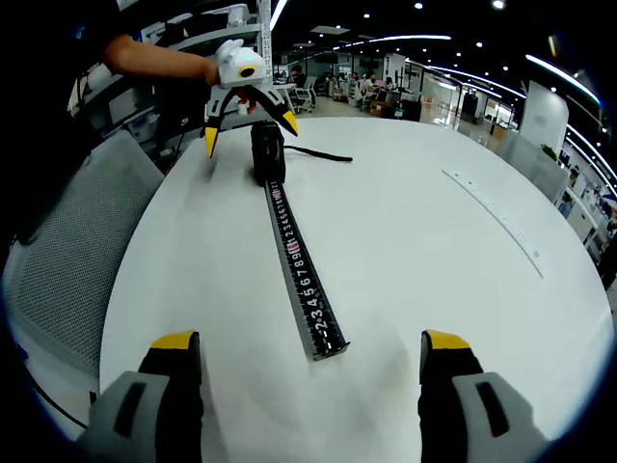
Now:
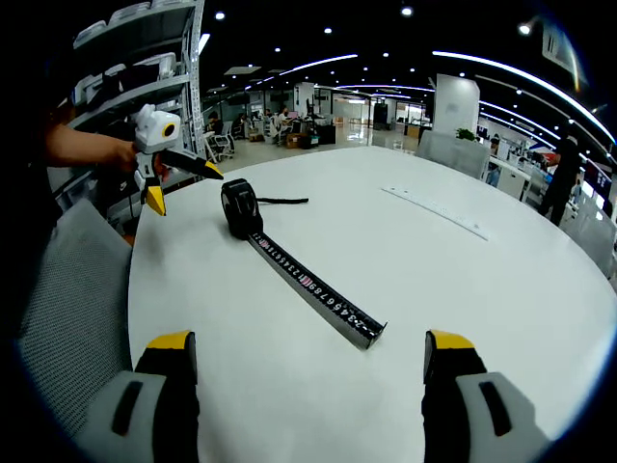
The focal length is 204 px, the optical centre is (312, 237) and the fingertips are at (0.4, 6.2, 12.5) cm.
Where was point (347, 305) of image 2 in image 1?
[320, 294]
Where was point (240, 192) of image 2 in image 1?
[266, 135]
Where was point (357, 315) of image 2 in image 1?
[324, 313]
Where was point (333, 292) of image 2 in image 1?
[312, 271]
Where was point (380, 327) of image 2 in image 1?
[342, 343]
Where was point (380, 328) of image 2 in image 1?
[341, 344]
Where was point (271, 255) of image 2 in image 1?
[276, 207]
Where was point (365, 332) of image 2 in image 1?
[321, 342]
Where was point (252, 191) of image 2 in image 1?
[278, 133]
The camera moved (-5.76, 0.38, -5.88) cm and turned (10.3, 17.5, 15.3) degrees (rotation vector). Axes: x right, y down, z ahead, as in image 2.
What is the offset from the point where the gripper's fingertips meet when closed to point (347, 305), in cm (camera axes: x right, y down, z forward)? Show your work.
Match in image 1: (320, 294)
Lens distortion: small
Without the rotation = (320, 294) rotated by (-10.3, -17.5, -15.3) degrees = (277, 342)
Shift in x = 277 - 347 = -70 px
Pixels from centre = 277 - 312 = -35 px
Depth = (focal length * move right - pixels from centre * move ahead) / shift = (204 * (-5.76) - (-35) * (-5.88)) / (-70) = (-1175.04 - 205.8) / (-70) = -1380.84 / (-70) = 19.7 cm
Right of the camera: about 3.6 cm
Down from the camera: about 6.8 cm
Offset = (right, down, depth) - fingertips = (3.6, 6.8, 19.7) - (0.4, 6.2, 12.5) = (3.2, 0.6, 7.2) cm
Is that point where the fingertips would close? no
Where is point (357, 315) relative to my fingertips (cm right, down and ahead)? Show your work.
Match in image 1: (324, 313)
Lens distortion: small
Without the rotation = (324, 313) rotated by (-10.3, -17.5, -15.3) degrees = (287, 362)
Shift in x = 287 - 357 = -70 px
Pixels from centre = 287 - 312 = -25 px
Depth = (focal length * move right - pixels from centre * move ahead) / shift = (204 * (-5.76) - (-25) * (-5.88)) / (-70) = (-1175.04 - 147) / (-70) = -1322.04 / (-70) = 18.9 cm
Right of the camera: about 4.5 cm
Down from the camera: about 7.8 cm
Offset = (right, down, depth) - fingertips = (4.5, 7.8, 18.9) - (0.4, 6.2, 12.5) = (4.1, 1.6, 6.4) cm
Is that point where the fingertips would close? no
